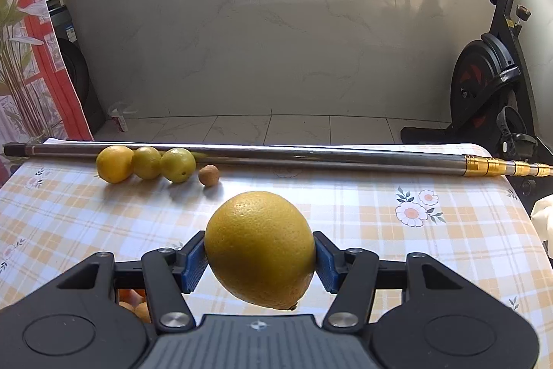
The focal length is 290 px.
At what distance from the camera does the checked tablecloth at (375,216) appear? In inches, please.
11.8 inches

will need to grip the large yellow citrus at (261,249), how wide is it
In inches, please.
1.9 inches

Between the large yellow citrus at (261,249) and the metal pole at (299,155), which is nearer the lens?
the large yellow citrus

